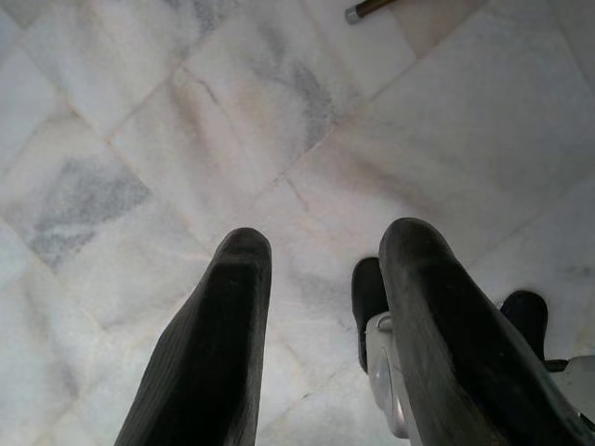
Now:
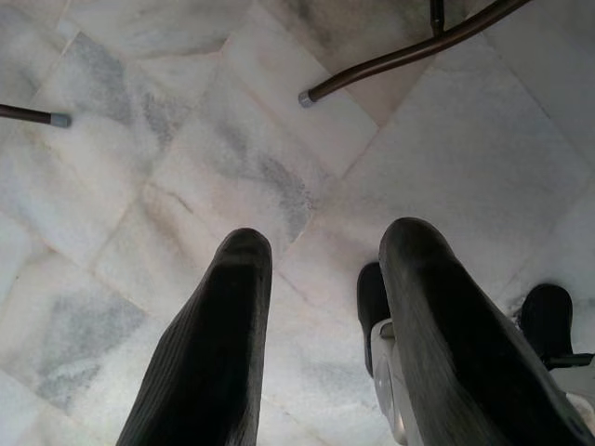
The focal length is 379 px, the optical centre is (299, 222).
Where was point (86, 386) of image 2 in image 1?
[77, 250]
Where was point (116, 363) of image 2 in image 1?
[111, 234]
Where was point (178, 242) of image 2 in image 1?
[197, 130]
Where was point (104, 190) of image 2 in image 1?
[137, 66]
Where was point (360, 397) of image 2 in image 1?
[338, 315]
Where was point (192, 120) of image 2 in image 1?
[238, 15]
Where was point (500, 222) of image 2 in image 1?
[514, 175]
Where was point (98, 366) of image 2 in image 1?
[92, 233]
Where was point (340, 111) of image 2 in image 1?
[383, 35]
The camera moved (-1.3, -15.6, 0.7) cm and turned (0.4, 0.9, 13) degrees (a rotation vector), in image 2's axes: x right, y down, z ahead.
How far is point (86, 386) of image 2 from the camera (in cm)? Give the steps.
In image 1: (77, 250)
Lens distortion: small
Corrected for the turn = (77, 250) rotated by (-0.4, -0.9, -13) degrees = (81, 303)
Shift in y = 303 − 386 = -83 px
Pixels from centre = 303 − 222 = 81 px
Depth = (focal length × move down − pixels from centre × move ahead) / shift = (379 × (-15.6) − 81 × 0.7) / (-83) = (-5912.4 − 56.7) / (-83) = -5969.1 / (-83) = 71.9 cm
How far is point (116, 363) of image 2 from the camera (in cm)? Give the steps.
In image 1: (111, 234)
Lens distortion: small
Corrected for the turn = (111, 234) rotated by (-0.4, -0.9, -13) degrees = (111, 280)
Shift in y = 280 − 363 = -83 px
Pixels from centre = 280 − 222 = 58 px
Depth = (focal length × move down − pixels from centre × move ahead) / shift = (379 × (-15.6) − 58 × 0.7) / (-83) = (-5912.4 − 40.6) / (-83) = -5953 / (-83) = 71.7 cm
